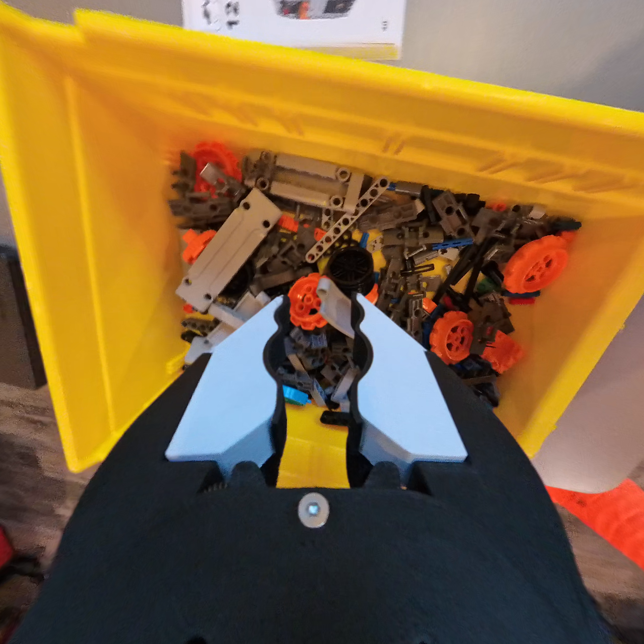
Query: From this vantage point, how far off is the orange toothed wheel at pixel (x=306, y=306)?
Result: The depth is 18.6 cm.
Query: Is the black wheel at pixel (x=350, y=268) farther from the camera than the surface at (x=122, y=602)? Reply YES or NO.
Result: YES
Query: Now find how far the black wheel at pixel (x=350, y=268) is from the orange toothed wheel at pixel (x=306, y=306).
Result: About 3.9 cm apart.
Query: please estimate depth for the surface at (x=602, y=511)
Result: Looks like 87.0 cm.
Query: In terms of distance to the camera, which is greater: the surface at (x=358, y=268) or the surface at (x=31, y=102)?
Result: The more distant is the surface at (x=358, y=268).
